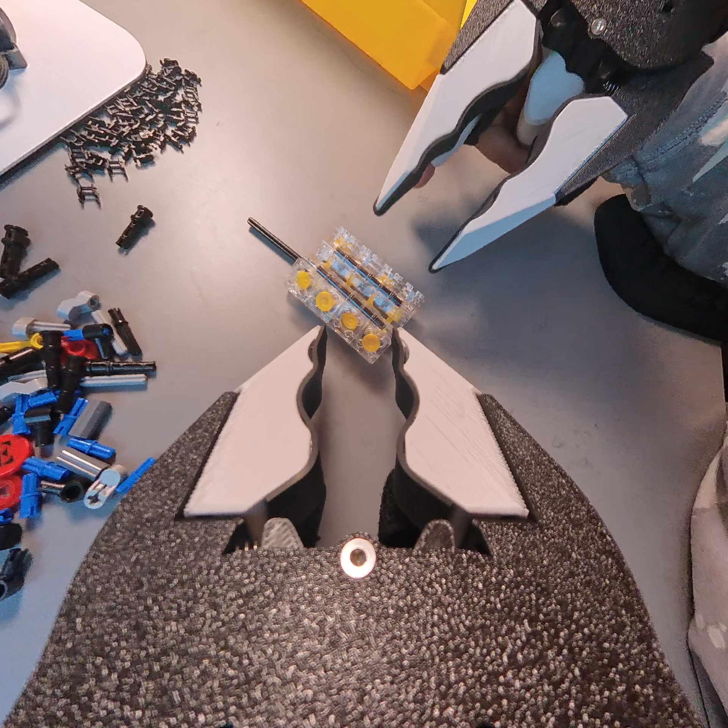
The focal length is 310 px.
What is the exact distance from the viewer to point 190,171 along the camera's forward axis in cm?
17.9

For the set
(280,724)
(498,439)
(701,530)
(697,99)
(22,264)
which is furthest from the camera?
(701,530)

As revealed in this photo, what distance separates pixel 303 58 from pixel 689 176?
28.5 centimetres

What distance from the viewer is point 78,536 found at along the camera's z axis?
0.393 ft

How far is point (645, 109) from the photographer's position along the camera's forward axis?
5.28 inches

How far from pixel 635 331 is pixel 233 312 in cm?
31.6

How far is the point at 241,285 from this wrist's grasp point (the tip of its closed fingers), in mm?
76

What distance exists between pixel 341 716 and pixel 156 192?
222 mm

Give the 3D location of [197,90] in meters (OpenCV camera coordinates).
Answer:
(-0.107, -0.177, 0.197)

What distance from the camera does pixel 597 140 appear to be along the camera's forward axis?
139 millimetres

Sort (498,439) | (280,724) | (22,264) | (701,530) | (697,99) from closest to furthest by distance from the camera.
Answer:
1. (280,724)
2. (498,439)
3. (22,264)
4. (697,99)
5. (701,530)

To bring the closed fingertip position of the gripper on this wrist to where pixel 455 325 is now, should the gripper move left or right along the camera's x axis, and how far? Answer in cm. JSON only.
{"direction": "right", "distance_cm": 6.1}

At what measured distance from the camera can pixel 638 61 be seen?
128 millimetres

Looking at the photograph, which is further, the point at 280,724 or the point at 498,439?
the point at 498,439

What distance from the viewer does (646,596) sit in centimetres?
18.8

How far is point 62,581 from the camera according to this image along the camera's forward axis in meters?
0.115

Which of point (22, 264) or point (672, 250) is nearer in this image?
point (22, 264)

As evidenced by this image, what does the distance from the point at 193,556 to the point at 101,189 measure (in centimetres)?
19.7

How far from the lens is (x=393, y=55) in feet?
0.802

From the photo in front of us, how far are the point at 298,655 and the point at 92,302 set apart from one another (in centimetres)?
16.8

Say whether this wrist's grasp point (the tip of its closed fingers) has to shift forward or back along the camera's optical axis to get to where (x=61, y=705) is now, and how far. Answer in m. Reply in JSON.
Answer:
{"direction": "back", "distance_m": 0.113}

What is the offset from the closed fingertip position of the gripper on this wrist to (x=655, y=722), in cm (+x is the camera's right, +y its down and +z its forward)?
(3.6, 5.9, -11.5)

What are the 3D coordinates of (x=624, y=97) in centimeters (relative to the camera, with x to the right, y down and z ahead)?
(11.5, -11.8, 13.5)

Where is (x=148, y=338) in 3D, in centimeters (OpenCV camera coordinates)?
(-10.4, -1.2, 14.7)

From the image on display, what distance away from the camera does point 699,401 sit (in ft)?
0.843

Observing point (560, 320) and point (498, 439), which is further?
point (560, 320)

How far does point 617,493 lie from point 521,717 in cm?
23.0
